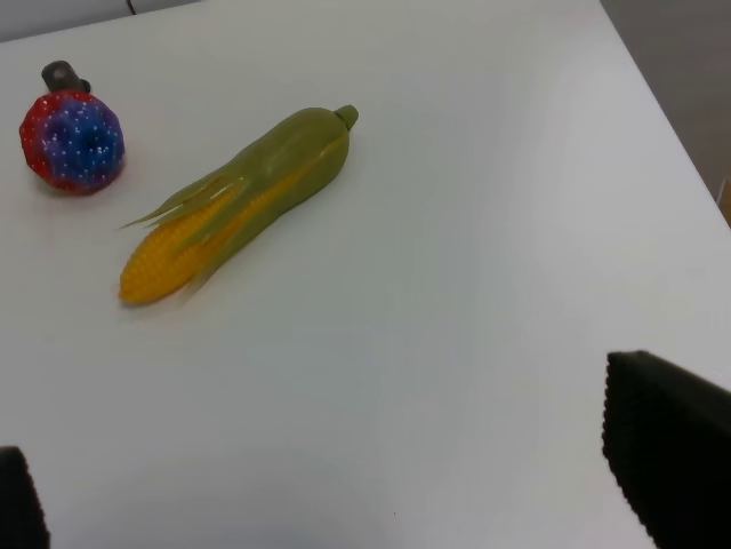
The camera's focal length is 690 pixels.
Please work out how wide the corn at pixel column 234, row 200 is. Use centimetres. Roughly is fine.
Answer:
5 centimetres
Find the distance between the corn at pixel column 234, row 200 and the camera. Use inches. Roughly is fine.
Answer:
16 inches
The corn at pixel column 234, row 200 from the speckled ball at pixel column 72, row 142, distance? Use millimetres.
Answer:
117 millimetres
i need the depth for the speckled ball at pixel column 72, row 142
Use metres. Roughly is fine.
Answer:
0.44 metres
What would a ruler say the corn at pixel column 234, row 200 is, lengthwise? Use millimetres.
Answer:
177 millimetres
